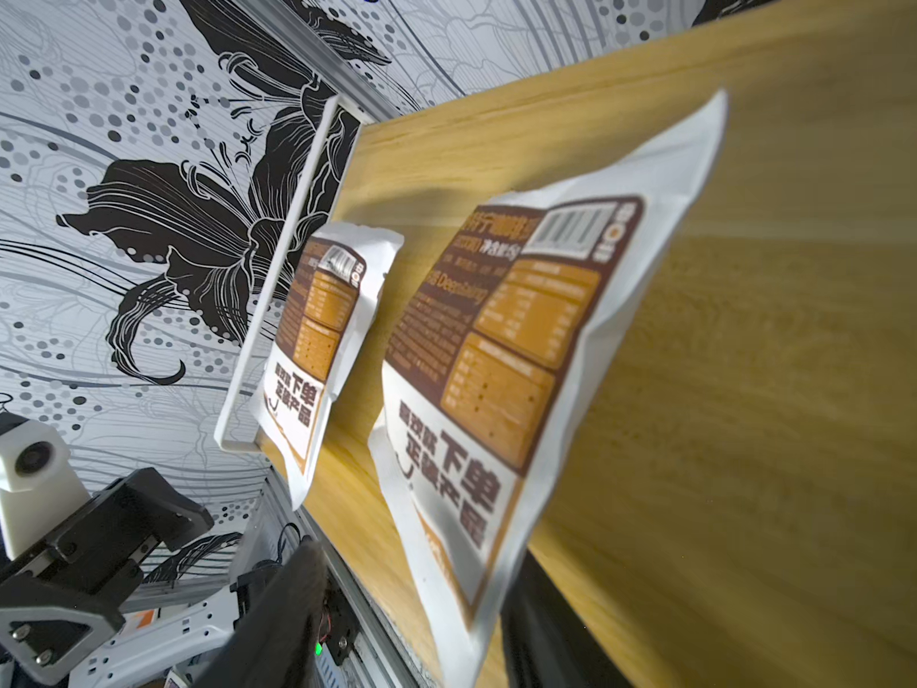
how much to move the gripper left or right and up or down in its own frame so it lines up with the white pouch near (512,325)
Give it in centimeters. Right: 2.2 centimeters; up: 5.3 centimeters
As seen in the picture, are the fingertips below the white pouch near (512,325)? Yes
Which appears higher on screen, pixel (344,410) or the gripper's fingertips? Pixel (344,410)
